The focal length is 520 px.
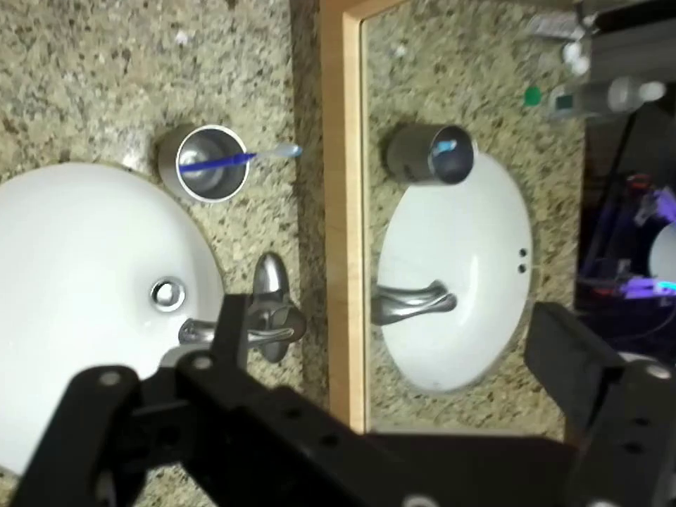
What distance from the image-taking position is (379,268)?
0.796 m

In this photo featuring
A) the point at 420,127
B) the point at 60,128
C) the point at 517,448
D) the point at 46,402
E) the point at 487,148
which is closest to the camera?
the point at 517,448

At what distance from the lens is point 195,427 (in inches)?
4.42

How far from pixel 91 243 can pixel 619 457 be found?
61.5 centimetres

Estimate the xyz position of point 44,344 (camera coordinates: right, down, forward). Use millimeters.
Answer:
(-353, 110, 596)

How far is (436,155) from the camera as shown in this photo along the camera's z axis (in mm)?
714

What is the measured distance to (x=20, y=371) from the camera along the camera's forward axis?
1.927 feet

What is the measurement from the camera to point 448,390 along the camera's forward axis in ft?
2.993

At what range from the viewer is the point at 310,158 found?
666 millimetres

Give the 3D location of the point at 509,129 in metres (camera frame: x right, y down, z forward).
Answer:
(0.282, -0.206, 0.884)

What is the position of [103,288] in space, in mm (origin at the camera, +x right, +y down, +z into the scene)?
(-289, 43, 617)

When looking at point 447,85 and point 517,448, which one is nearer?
point 517,448

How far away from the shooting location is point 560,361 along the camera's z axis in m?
0.149

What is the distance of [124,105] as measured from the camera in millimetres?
576

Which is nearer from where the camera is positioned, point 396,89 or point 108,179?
point 108,179

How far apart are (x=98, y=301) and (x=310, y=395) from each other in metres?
0.321

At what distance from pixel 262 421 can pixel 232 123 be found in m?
0.601

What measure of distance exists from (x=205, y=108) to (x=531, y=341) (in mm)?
549

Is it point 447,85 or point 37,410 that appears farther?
point 447,85

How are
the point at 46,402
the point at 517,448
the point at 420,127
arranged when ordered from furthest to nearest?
1. the point at 420,127
2. the point at 46,402
3. the point at 517,448

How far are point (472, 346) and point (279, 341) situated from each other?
15.50 inches

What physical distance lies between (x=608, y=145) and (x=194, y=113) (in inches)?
34.27

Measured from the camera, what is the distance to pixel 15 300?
568 millimetres
